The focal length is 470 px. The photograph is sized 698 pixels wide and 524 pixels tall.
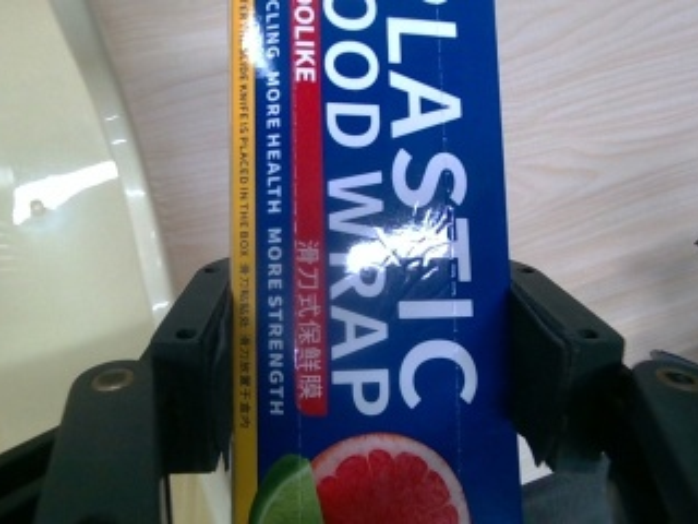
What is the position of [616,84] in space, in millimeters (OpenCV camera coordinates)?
(225, -151, 414)

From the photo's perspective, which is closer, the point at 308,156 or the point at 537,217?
the point at 308,156

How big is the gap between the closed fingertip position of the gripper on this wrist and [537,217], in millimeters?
327

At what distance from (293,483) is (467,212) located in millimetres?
58

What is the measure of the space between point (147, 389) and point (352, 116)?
0.060m

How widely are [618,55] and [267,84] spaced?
429 millimetres

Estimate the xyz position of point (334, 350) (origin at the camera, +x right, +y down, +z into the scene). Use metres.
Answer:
(-0.003, 0.016, 0.084)

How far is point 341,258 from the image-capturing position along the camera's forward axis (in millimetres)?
87

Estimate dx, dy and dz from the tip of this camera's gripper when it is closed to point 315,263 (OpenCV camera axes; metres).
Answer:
(-0.008, -0.006, -0.027)

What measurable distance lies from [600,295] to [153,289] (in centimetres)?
36.7

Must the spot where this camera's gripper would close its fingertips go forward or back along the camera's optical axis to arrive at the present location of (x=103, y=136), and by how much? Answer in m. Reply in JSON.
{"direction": "forward", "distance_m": 0.184}

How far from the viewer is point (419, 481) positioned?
8.3 cm

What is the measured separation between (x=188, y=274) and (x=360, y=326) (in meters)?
0.259

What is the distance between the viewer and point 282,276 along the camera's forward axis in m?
0.085

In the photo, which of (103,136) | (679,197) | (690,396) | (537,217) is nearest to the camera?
(690,396)

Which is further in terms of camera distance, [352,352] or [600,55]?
[600,55]

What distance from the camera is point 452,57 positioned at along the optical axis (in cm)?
9.5

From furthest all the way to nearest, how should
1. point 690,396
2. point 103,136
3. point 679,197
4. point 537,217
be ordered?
1. point 679,197
2. point 537,217
3. point 103,136
4. point 690,396

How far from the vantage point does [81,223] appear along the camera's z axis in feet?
0.972

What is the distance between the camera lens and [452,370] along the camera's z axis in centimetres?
8.8

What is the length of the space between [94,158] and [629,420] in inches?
12.59

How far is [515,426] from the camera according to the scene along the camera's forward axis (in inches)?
3.48

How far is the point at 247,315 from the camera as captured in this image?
84mm

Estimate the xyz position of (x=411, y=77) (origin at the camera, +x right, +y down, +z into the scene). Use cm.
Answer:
(1.2, -3.6, 9.4)

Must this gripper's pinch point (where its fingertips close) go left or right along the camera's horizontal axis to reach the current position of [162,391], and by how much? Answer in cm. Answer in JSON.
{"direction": "left", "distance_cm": 3.1}

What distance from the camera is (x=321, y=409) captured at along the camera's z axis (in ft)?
0.271
